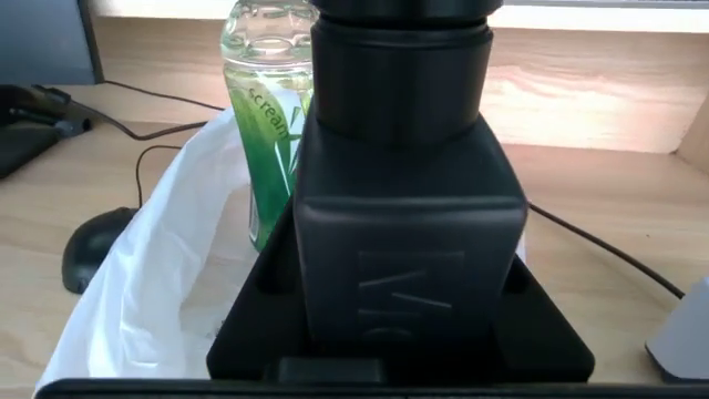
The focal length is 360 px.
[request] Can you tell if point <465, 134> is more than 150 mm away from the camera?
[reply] No
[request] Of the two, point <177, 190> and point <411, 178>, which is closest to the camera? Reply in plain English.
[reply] Point <411, 178> is closer.
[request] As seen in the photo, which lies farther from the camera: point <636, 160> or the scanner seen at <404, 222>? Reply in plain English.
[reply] Farther: point <636, 160>
